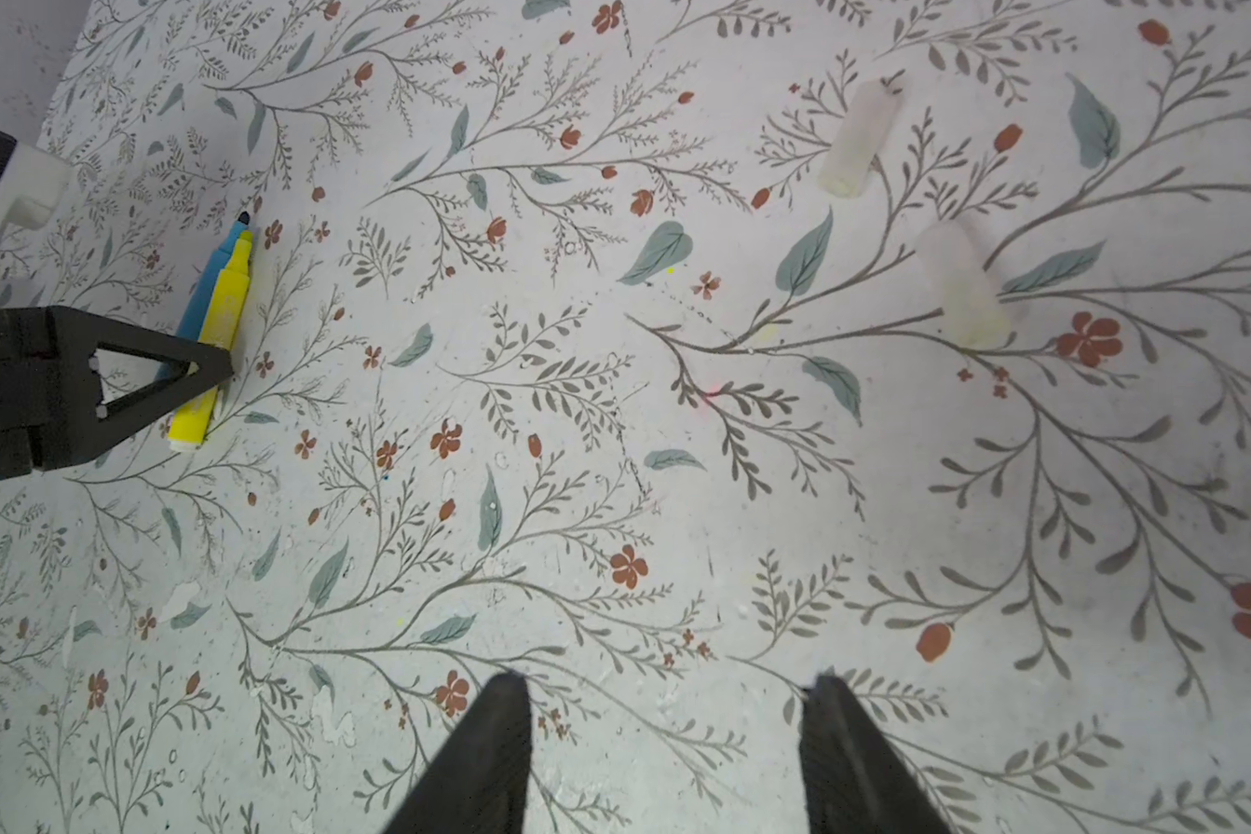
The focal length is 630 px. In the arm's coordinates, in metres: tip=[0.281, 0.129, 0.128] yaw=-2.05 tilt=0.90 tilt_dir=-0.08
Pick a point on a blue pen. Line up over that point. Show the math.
Blue pen: pixel (240, 227)
Going straight down, the gripper lands at: (824, 647)
Gap right in the picture ≈ -0.327 m
Gap up in the picture ≈ 0.211 m
Picture right, in the arm's axes = (cos(yaw), sin(yaw)) = (cos(-2.05), sin(-2.05)) = (-0.461, -0.887)
Picture up, in the arm's axes = (-sin(yaw), cos(yaw)) = (0.887, -0.461)
Move = gap right × picture right + gap up × picture up = -0.327 × (-0.461, -0.887) + 0.211 × (0.887, -0.461) = (0.338, 0.193) m
New position = tip + move = (0.281, 0.129) + (0.338, 0.193) = (0.619, 0.322) m
Distance to move = √(0.338² + 0.193²) = 0.389 m
Already lined up (within 0.02 m)? 0.389 ≥ 0.02, so no
